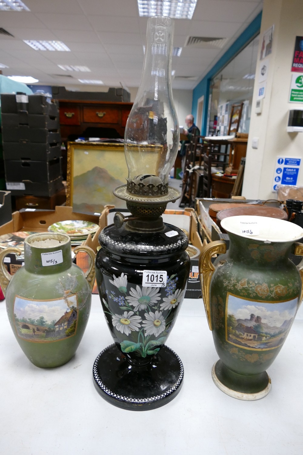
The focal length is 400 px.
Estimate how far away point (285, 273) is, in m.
0.652
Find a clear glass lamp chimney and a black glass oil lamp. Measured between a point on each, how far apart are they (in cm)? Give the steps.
Clear glass lamp chimney: at (153, 112), depth ≈ 69.3 cm
Black glass oil lamp: at (145, 248), depth ≈ 64.8 cm
Gap across the image ≈ 23.2 cm
Depth gap = 69.3 - 64.8 = 4.5 cm
Straight-line distance = √(gap across the image² + depth gap²) = √(23.2² + 4.5²) = 23.6 cm
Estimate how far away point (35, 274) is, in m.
0.690
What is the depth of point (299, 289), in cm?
65.9
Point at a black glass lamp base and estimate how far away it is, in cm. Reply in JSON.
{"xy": [138, 379], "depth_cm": 72.4}
